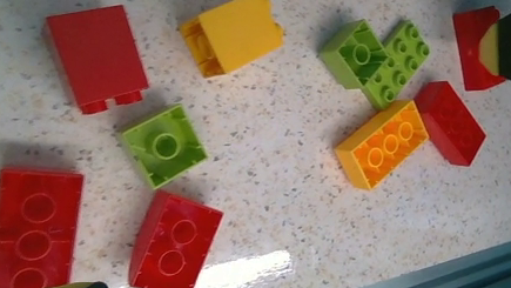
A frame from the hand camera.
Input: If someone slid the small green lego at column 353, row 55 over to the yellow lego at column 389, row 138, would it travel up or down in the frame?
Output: Down.
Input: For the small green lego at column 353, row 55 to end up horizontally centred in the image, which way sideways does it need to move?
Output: Left.
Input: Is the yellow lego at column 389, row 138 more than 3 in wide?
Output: No.
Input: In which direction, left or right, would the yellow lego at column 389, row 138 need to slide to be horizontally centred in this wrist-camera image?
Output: Left.
